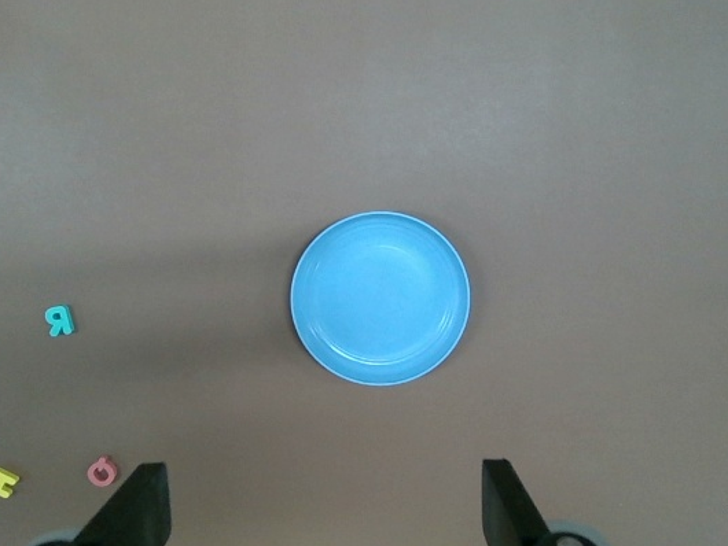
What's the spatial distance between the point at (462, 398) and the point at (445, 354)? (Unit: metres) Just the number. 0.072
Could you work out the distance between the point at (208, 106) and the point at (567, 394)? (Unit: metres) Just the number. 0.525
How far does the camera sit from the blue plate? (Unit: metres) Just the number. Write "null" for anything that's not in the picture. 0.603
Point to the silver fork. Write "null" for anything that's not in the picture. null
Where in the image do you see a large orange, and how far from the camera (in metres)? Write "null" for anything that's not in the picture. null
